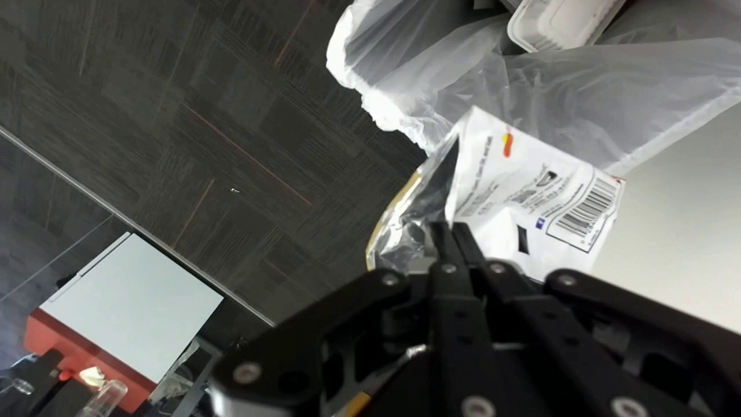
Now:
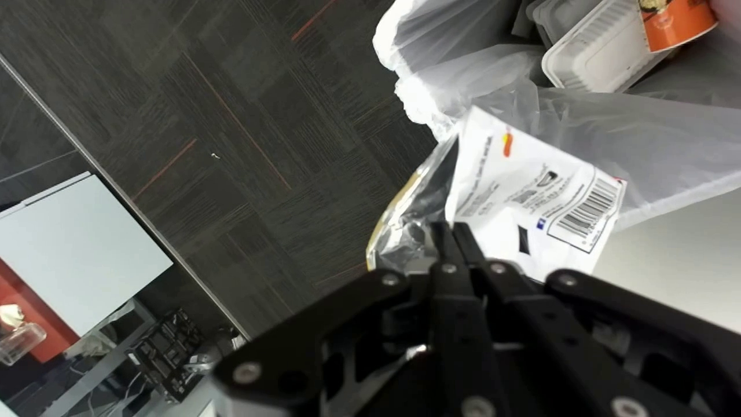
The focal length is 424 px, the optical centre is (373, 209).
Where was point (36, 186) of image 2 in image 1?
[87, 255]
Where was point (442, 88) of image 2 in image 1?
[403, 92]
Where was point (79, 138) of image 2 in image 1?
[112, 203]
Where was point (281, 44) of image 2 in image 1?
[267, 72]
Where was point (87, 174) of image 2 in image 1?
[127, 234]
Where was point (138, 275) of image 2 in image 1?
[194, 316]
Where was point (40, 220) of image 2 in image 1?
[97, 287]
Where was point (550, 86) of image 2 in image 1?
[522, 52]
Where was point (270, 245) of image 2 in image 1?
[306, 261]
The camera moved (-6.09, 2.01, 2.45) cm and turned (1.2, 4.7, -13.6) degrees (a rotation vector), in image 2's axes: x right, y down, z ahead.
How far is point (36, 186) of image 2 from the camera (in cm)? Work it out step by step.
Same point in image 1: (87, 255)
Lens distortion: small
Corrected for the turn = (87, 255) rotated by (-1.2, -4.7, 13.6) degrees = (29, 190)
Parallax in x = 29 − 36 = -7 px, too small to triangulate
Depth ≈ 237.9 cm
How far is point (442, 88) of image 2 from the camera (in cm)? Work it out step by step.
Same point in image 1: (403, 92)
Lens distortion: small
Corrected for the turn = (403, 92) rotated by (-1.2, -4.7, 13.6) degrees = (394, 108)
Parallax in x = 394 − 442 = -48 px
Pixels from centre = 394 − 373 = 21 px
Depth = (focal length × move right − pixels from centre × move ahead) / parallax = (424 × (-6.09) − 21 × 2.45) / (-48) = (-2582.16 − 51.45) / (-48) = -2633.61 / (-48) = 54.9 cm
